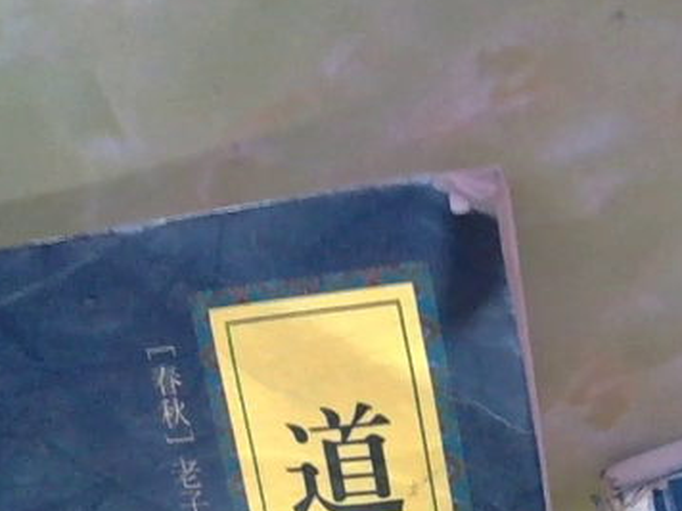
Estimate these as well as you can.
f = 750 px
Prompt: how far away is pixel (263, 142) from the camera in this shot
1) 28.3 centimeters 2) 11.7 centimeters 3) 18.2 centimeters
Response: 2

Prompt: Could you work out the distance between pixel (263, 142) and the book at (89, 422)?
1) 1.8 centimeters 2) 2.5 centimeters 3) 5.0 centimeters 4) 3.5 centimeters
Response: 3

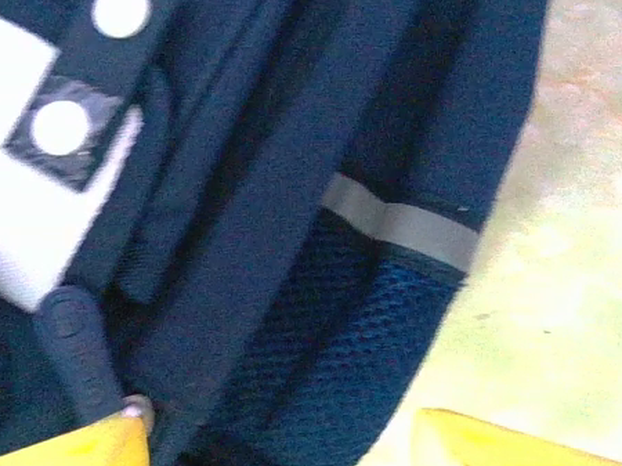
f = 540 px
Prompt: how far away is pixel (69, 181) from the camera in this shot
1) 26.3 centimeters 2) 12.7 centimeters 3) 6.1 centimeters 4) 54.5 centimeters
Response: 2

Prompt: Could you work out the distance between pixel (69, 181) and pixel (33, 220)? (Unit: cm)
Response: 1.3 centimeters

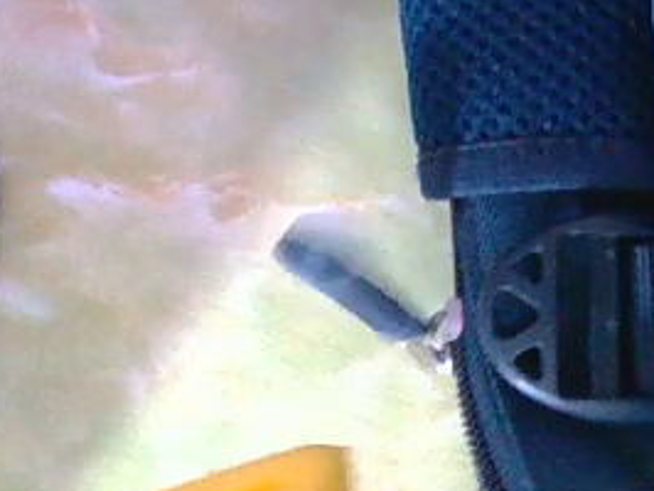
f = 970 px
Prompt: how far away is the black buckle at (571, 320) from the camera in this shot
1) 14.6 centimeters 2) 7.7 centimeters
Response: 1

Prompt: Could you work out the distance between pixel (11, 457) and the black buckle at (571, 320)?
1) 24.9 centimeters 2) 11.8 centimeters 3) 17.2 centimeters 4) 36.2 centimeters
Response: 2

